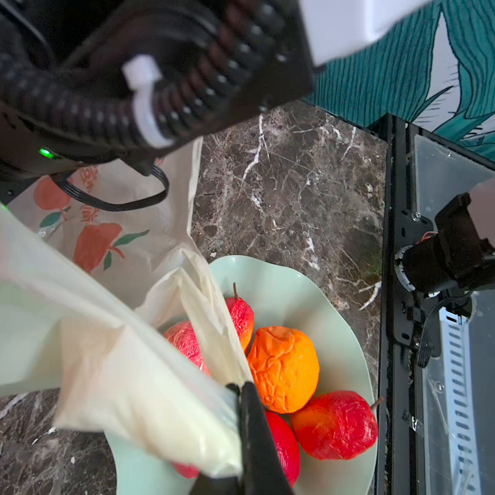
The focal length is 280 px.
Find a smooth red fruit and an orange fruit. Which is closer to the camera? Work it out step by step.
Smooth red fruit: pixel (334, 427), depth ≈ 21.7 cm
Orange fruit: pixel (282, 356), depth ≈ 23.9 cm
Depths: 21.7 < 23.9
Closer to the camera: smooth red fruit
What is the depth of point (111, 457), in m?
0.23
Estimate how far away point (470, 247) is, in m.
0.27
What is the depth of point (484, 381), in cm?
35.6
